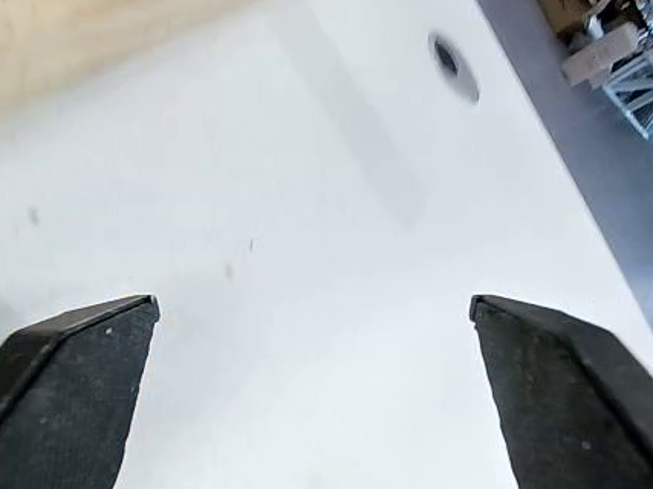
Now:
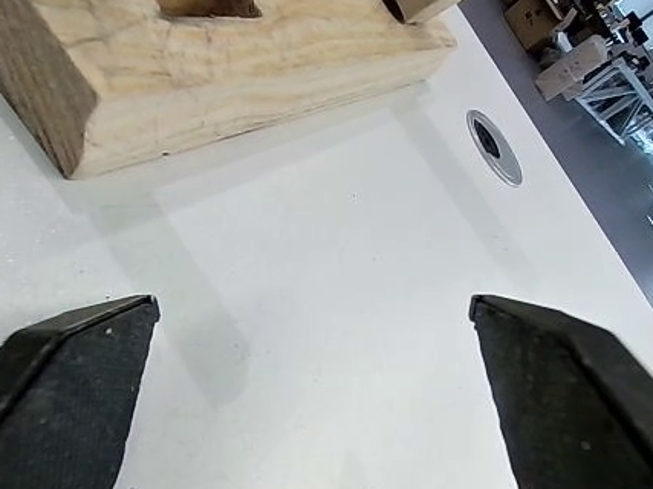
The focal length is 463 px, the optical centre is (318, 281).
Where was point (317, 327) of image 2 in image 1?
[230, 142]
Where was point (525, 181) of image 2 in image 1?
[483, 104]
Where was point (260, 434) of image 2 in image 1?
[161, 194]
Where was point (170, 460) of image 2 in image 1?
[78, 181]
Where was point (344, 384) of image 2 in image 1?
[248, 189]
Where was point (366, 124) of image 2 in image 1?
[314, 9]
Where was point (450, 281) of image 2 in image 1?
[375, 155]
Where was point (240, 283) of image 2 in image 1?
[162, 88]
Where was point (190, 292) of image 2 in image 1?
[114, 78]
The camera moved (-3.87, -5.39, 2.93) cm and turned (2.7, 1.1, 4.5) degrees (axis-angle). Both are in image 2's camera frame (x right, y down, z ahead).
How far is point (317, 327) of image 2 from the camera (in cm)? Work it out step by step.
In image 1: (230, 142)
Lens distortion: small
Corrected for the turn = (230, 142) rotated by (-2.7, -1.1, -4.5) degrees = (212, 173)
Disparity in y = 173 - 327 = -154 px
Pixels from centre = 173 - 281 = -108 px
Depth = (focal length * move down - pixels from centre * move ahead) / disparity = (463 * (-5.39) - (-108) * 2.93) / (-154) = (-2495.57 - (-316.44)) / (-154) = -2179.13 / (-154) = 14.2 cm
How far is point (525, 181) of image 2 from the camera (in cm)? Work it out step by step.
In image 1: (483, 104)
Lens distortion: small
Corrected for the turn = (483, 104) rotated by (-2.7, -1.1, -4.5) degrees = (457, 118)
Disparity in x = 457 - 525 = -68 px
Pixels from centre = 457 - 318 = 139 px
Depth = (focal length * move right - pixels from centre * move ahead) / disparity = (463 * (-3.87) - 139 * 2.93) / (-68) = (-1791.81 - 407.27) / (-68) = -2199.08 / (-68) = 32.3 cm
